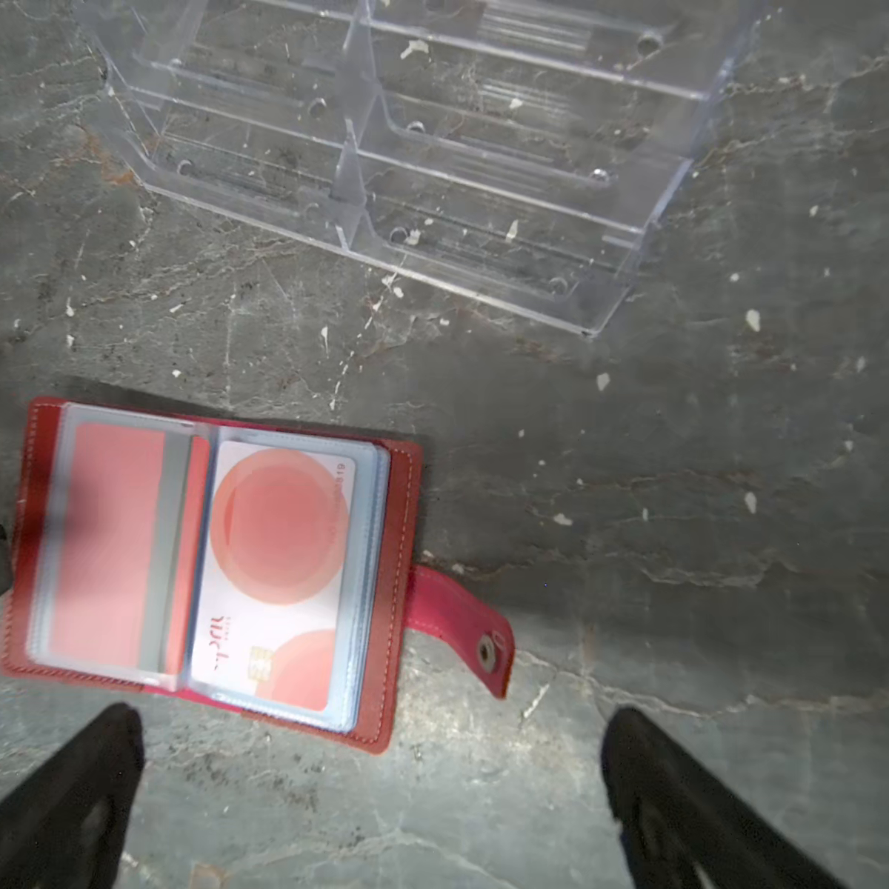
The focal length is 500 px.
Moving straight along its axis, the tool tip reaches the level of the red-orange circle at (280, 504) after ten centimetres.
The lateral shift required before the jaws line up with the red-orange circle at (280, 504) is three centimetres to the left.
